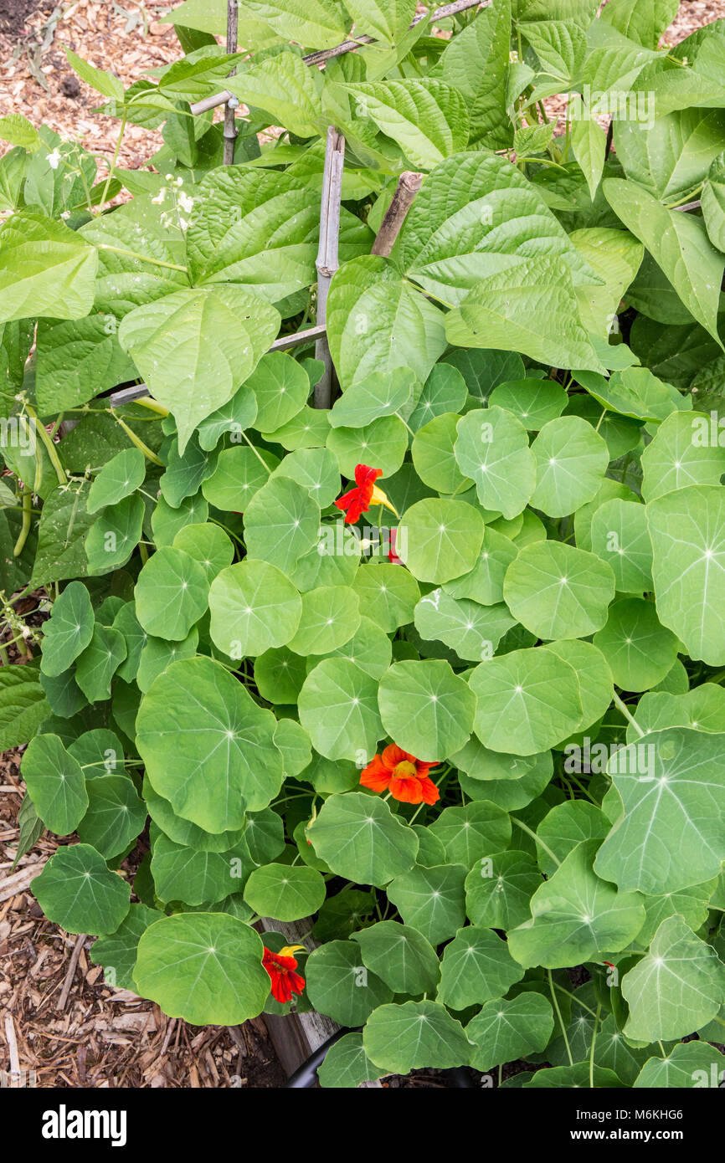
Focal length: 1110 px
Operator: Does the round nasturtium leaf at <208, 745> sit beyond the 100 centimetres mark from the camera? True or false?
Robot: False
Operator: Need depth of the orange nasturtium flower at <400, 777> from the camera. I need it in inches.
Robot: ~27.9 inches
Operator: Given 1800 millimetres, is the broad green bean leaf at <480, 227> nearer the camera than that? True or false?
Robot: True
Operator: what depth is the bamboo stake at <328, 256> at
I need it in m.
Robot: ~0.786 metres
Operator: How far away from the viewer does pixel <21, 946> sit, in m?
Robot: ~0.996 metres
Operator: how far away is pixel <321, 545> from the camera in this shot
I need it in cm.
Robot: ~74.9 centimetres
